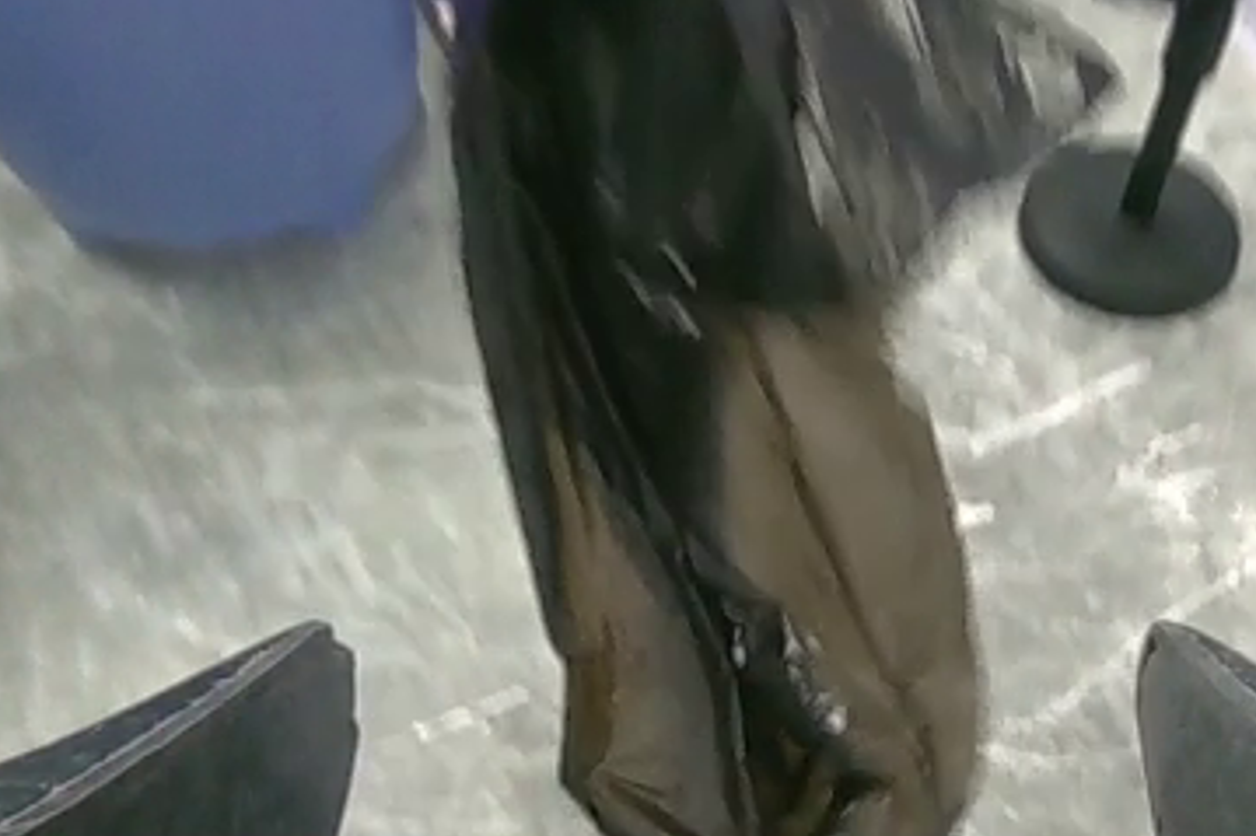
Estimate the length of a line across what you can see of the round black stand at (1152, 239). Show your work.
Real size: about 11.0 cm
Opposite edges: (1020, 209), (1238, 260)
Size in pixels = sqrt((1238 - 1020)^2 + (260 - 209)^2) = 224 px
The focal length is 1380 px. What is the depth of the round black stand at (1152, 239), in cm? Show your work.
Distance from the camera = focal length * real size / size in pixels = 1380 * 11.0 / 224 = 67.8 cm
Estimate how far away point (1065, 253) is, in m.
0.668
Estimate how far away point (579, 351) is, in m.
0.293
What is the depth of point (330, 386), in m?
0.628
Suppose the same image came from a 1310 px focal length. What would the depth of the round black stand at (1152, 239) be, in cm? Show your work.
Distance from the camera = focal length * real size / size in pixels = 1310 * 11.0 / 224 = 64.3 cm
